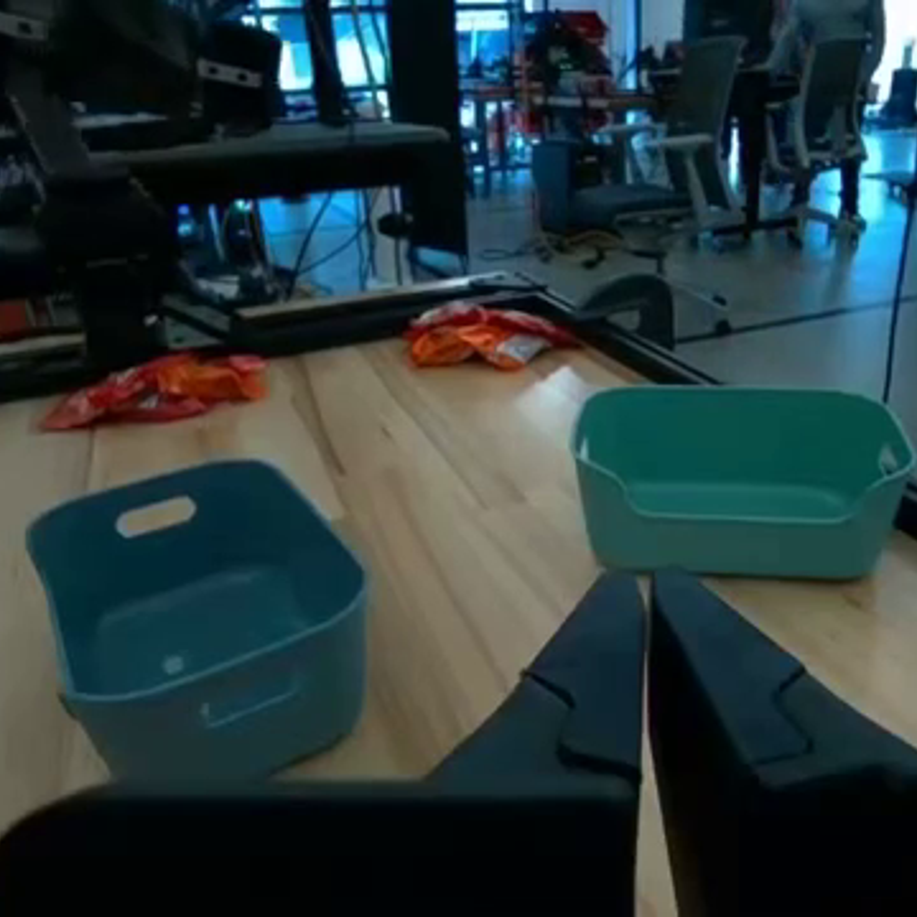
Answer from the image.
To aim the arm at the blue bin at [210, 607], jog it 16.4 centimeters left and 13.9 centimeters down.
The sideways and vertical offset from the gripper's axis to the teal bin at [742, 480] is 9.9 centimeters right and 11.3 centimeters down.
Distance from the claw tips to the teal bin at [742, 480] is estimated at 36.3 centimeters.
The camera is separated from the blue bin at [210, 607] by 38.0 centimeters.
